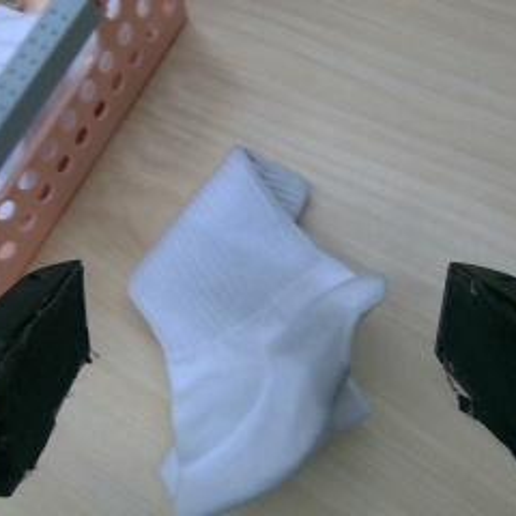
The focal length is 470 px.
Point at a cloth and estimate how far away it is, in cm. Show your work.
Location: (250, 304)
Endpoints: (158, 246), (320, 444)
Apparent size = sqrt((320 - 158)^2 + (444 - 246)^2) = 256 px
Real size: about 9.4 cm
Distance = focal length * real size / apparent size = 470 * 9.4 / 256 = 17.3 cm
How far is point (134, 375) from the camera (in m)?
0.202
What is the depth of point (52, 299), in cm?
8.1
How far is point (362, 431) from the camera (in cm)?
18.4
